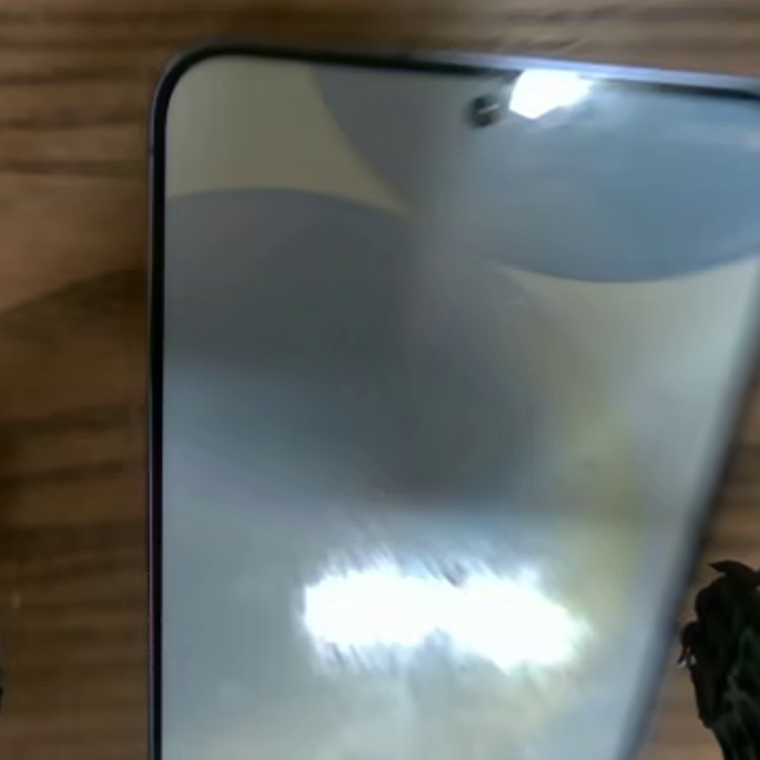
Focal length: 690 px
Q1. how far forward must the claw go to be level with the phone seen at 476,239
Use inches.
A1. For the fingertips to be even with the phone seen at 476,239, the arm must advance 0.5 inches.

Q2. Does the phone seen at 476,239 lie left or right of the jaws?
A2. With the gripper as reference, the phone seen at 476,239 sits to the right.

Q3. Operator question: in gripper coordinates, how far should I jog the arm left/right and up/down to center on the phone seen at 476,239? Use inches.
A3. The alignment correction needed for the phone seen at 476,239 in gripper coordinates is 0.8 inches to the right and 2.0 inches up.

